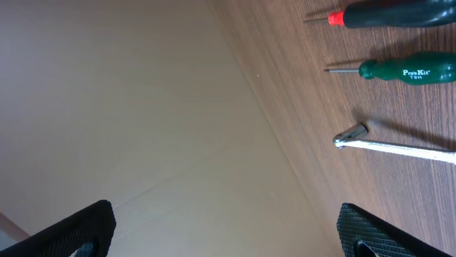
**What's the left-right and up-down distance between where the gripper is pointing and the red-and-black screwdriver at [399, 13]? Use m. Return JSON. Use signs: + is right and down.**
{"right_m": 0.098, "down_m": -0.076}

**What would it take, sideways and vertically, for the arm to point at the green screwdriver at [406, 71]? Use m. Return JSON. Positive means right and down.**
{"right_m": 0.115, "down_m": -0.043}

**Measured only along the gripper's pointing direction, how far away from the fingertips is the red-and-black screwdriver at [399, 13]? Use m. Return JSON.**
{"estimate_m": 0.075}

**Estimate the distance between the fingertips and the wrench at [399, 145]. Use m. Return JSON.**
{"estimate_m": 0.189}

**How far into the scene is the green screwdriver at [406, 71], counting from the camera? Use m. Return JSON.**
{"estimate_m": 0.147}

